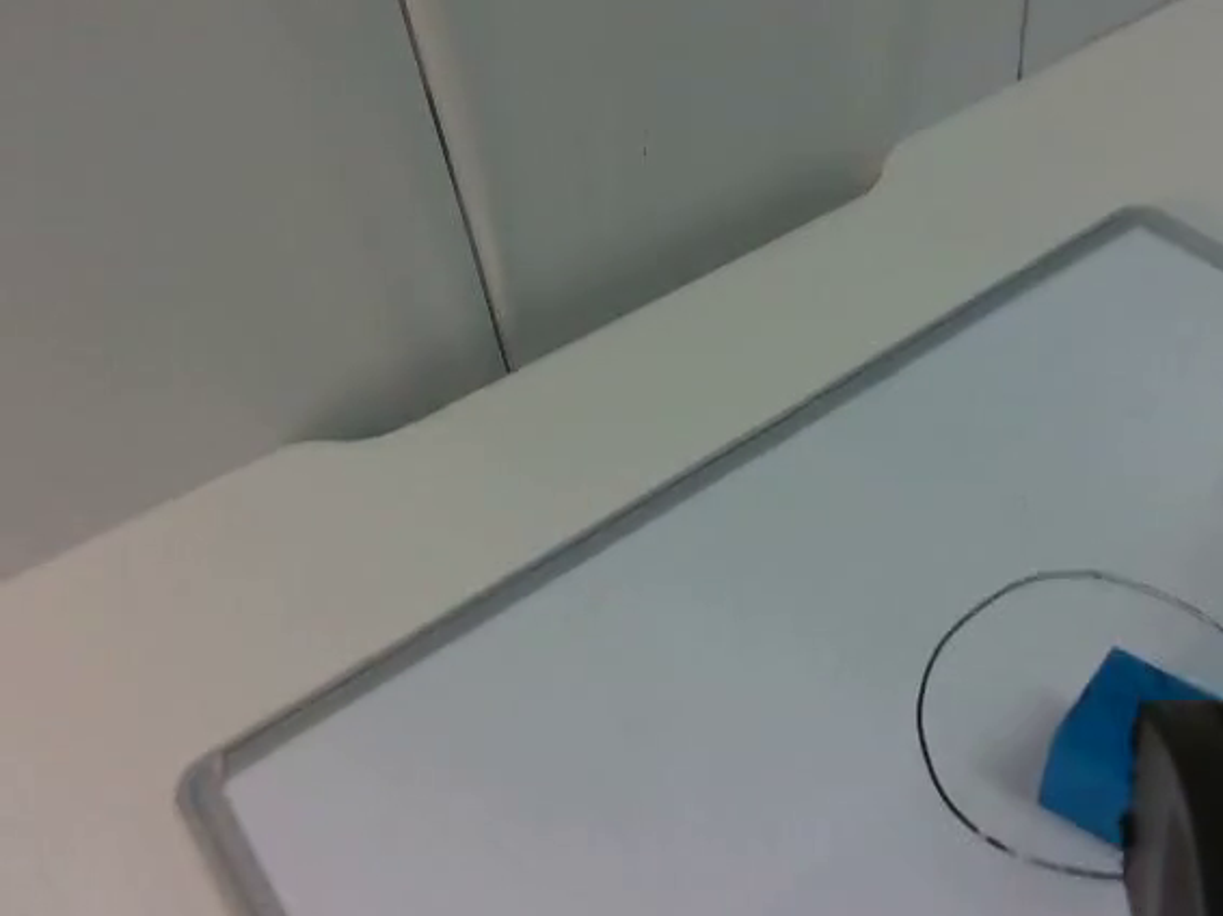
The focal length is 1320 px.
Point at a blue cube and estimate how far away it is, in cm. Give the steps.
Pixel: (1087, 778)
Opposite edges: (1067, 819), (1163, 672)
Size in the image = √((1163 − 1067)² + (819 − 672)²) = 176 px
True size ≈ 6.6 cm
Distance = focal length × true size ÷ size in the image = 1320 × 6.6 ÷ 176 = 49.5 cm
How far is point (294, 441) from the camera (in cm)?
70.1
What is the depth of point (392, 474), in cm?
66.9
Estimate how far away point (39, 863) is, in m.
0.533
